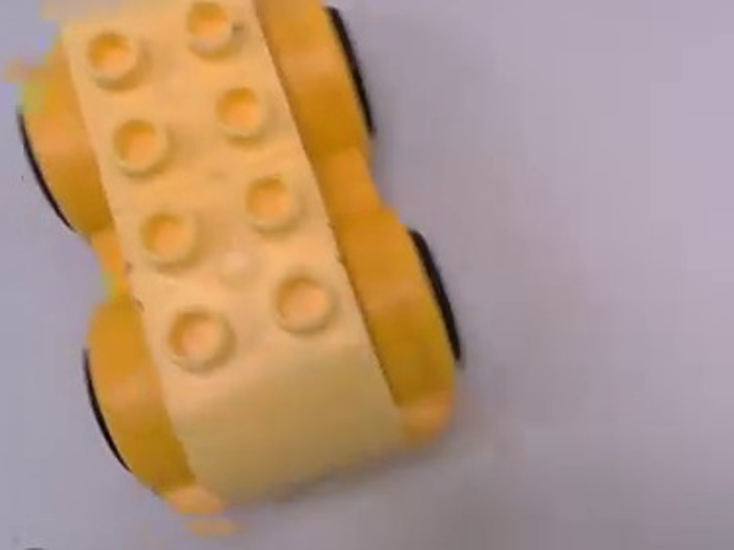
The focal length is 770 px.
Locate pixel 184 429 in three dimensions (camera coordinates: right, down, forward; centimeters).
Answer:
(-2.7, 2.3, 11.5)

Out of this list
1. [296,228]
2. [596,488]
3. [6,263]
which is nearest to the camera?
[296,228]

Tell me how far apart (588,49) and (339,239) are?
0.263 feet

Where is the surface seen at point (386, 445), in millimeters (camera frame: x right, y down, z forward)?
(3, 28, 125)

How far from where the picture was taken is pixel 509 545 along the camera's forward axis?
0.140 metres

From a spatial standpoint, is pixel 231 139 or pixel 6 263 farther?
pixel 6 263

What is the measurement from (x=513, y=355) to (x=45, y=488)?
93mm

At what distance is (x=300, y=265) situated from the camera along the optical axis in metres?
0.115

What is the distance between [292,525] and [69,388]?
52mm

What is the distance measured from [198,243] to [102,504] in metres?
0.062

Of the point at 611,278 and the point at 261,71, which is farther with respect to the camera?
the point at 611,278

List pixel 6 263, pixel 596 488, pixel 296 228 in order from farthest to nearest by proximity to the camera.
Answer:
pixel 6 263 → pixel 596 488 → pixel 296 228

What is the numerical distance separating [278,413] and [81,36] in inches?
2.71

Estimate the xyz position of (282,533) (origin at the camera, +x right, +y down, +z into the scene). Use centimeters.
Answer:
(-1.6, 4.9, 14.4)

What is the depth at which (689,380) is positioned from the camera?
0.479 feet

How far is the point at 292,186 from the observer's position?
11.8 centimetres

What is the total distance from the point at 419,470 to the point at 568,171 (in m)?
0.069

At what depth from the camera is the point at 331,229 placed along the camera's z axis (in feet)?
0.394

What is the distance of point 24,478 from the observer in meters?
0.150

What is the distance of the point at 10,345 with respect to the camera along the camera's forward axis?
6.19 inches

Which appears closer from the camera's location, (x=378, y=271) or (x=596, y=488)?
(x=378, y=271)

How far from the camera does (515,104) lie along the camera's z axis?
0.538 ft

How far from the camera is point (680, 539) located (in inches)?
5.43
